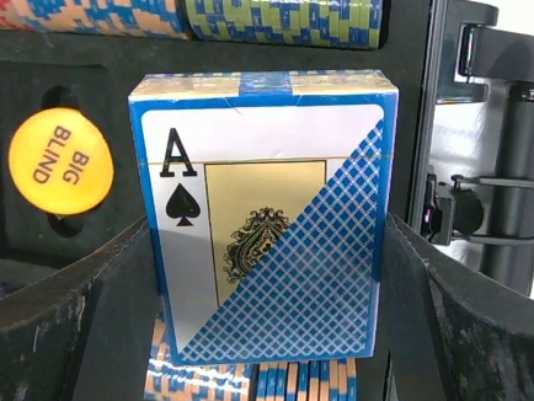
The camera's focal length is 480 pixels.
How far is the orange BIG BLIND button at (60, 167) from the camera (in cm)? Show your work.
Physical span ≈ 4.9 cm
Opposite edges: (60, 108), (60, 214)
Span in pixels = 214 − 108 = 106 px
Distance from the camera = focal length × physical span / span in pixels = 480 × 4.9 / 106 = 22.2 cm
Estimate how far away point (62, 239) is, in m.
0.230
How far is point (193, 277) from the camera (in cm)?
13.8
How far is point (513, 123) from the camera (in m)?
0.198
